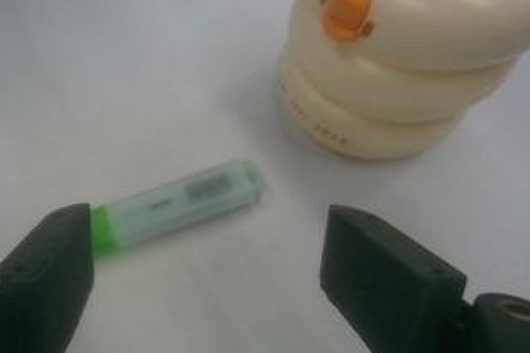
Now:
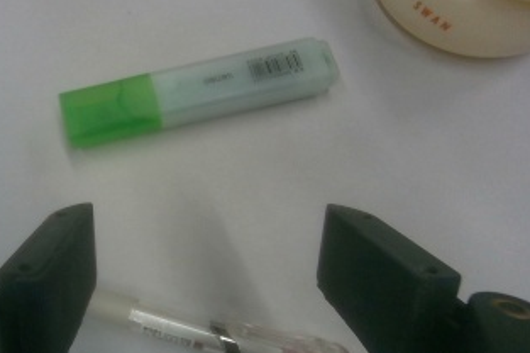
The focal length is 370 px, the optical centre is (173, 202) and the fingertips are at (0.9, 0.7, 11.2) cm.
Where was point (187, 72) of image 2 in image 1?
[135, 201]
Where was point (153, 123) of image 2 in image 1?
[111, 246]
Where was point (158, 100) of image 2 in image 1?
[112, 228]
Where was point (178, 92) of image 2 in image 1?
[128, 219]
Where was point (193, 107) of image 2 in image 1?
[143, 230]
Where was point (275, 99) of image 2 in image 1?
[212, 213]
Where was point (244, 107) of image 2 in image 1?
[188, 223]
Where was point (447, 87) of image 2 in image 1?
[361, 184]
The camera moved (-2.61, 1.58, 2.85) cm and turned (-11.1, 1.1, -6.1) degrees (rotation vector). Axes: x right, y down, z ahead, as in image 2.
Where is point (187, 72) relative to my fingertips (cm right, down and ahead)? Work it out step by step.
Same point in image 1: (135, 201)
Lens distortion: small
Without the rotation = (135, 201) rotated by (11.1, -1.1, 6.1) degrees = (131, 124)
Disparity in x = 131 − 187 = -56 px
Pixels from centre = 131 − 173 = -42 px
Depth = (focal length × move right − pixels from centre × move ahead) / disparity = (370 × (-2.61) − (-42) × 2.85) / (-56) = (-965.7 − (-119.7)) / (-56) = -846 / (-56) = 15.1 cm
Right of the camera = (x − centre x) × depth / focal length = (187 − 173) × 15.1 / 370 = 0.6 cm
Down from the camera = (y − centre y) × depth / focal length = (72 − 202) × 15.1 / 370 = -5.3 cm
From the fingertips = (right, down, depth) − fingertips = (0.6, -5.3, 15.1) − (0.9, 0.7, 11.2) = (-0.3, -6.0, 3.9) cm
Between the fingers? no
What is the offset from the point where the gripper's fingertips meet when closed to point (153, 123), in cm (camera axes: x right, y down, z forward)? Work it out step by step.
Same point in image 1: (111, 246)
Lens distortion: small
Without the rotation = (111, 246) rotated by (11.1, -1.1, 6.1) degrees = (103, 167)
Disparity in x = 103 − 153 = -50 px
Pixels from centre = 103 − 173 = -70 px
Depth = (focal length × move right − pixels from centre × move ahead) / disparity = (370 × (-2.61) − (-70) × 2.85) / (-50) = (-965.7 − (-199.5)) / (-50) = -766.2 / (-50) = 15.3 cm
Right of the camera = (x − centre x) × depth / focal length = (153 − 173) × 15.3 / 370 = -0.8 cm
Down from the camera = (y − centre y) × depth / focal length = (123 − 202) × 15.3 / 370 = -3.3 cm
From the fingertips = (right, down, depth) − fingertips = (-0.8, -3.3, 15.3) − (0.9, 0.7, 11.2) = (-1.7, -4.0, 4.1) cm
Between the fingers? no
